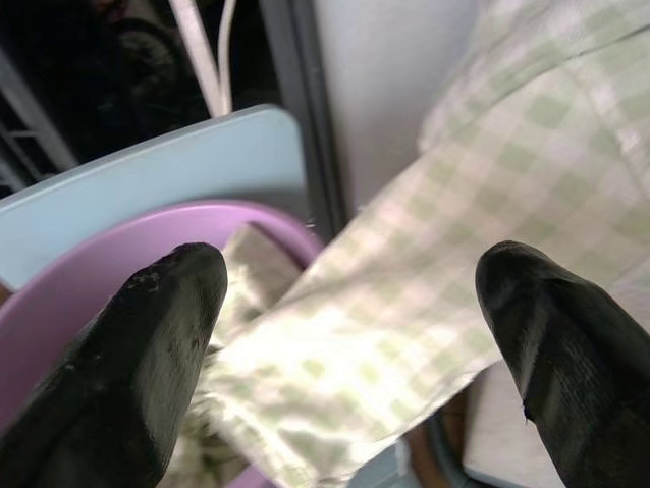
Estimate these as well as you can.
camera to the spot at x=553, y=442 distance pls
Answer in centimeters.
The spot at x=553, y=442 sits about 7.4 cm away.
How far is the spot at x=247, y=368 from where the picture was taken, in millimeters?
I'd say 289 mm.
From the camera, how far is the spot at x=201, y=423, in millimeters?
The depth is 283 mm.
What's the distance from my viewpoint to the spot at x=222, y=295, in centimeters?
It's about 10.8 cm away.
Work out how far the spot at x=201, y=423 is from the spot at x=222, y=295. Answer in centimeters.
The distance is about 21.5 cm.
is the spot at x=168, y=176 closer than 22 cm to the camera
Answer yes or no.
no
